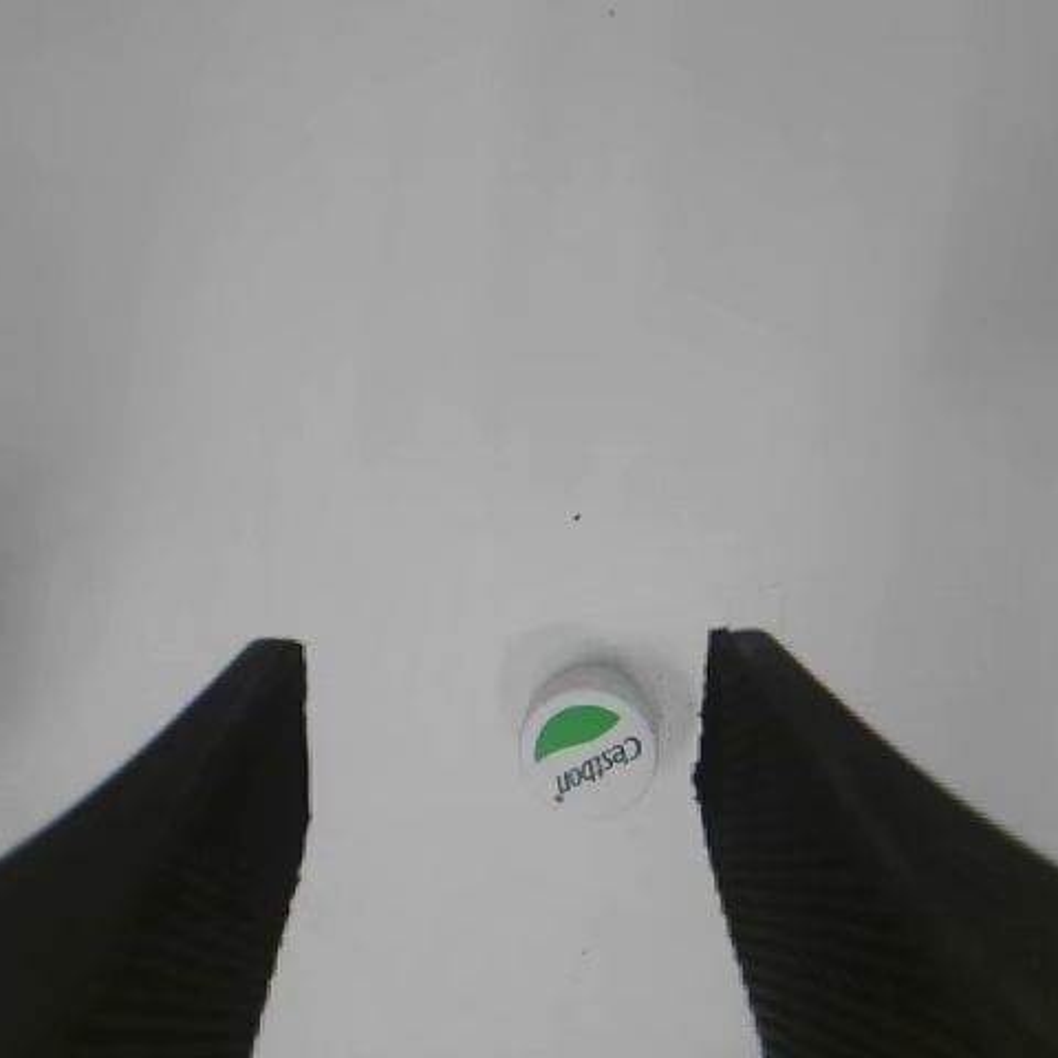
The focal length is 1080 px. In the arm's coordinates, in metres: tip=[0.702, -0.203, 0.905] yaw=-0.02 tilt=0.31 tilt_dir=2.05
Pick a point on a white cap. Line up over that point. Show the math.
White cap: at (587, 737)
Going straight down, the gripper lands at: (581, 515)
Offset right in the image ≈ 0.003 m
Offset up in the image ≈ -0.046 m
Image right, in the arm's axes = (cos(yaw), sin(yaw)) = (cos(-0.02), sin(-0.02)) = (1.000, -0.020)
Image up, in the arm's axes = (-sin(yaw), cos(yaw)) = (0.020, 1.000)
Move = offset right × image right + offset up × image up = 0.003 × (1.000, -0.020) + (-0.046) × (0.020, 1.000) = (0.002, -0.046) m
Goal = tip + move = (0.702, -0.203) + (0.002, -0.046) = (0.704, -0.249) m
Distance to move = √(0.002² + (-0.046)²) = 0.046 m
Lined up before the move (within 0.02 m)? 0.046 ≥ 0.02, so no
